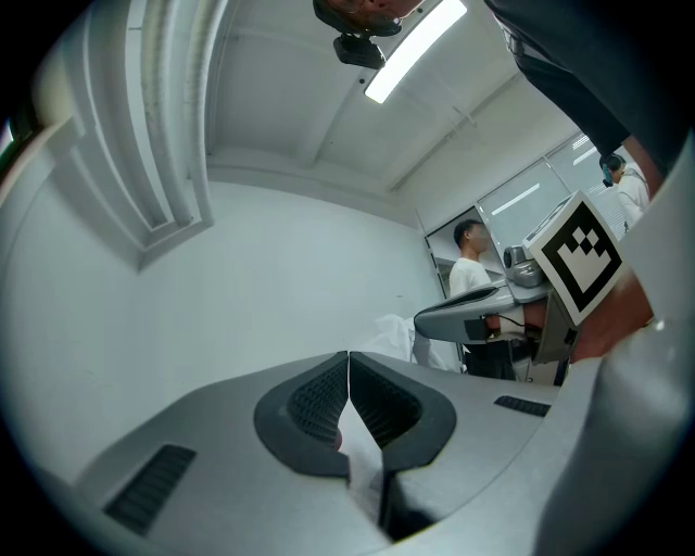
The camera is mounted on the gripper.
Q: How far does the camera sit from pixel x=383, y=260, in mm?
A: 1910 mm.
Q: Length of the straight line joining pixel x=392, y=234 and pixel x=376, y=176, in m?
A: 1.270 m.
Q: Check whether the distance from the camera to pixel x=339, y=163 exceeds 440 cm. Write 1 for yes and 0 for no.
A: 0
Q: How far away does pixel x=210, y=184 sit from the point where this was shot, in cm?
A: 113.6 cm.
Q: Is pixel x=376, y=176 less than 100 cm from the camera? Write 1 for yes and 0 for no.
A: 0
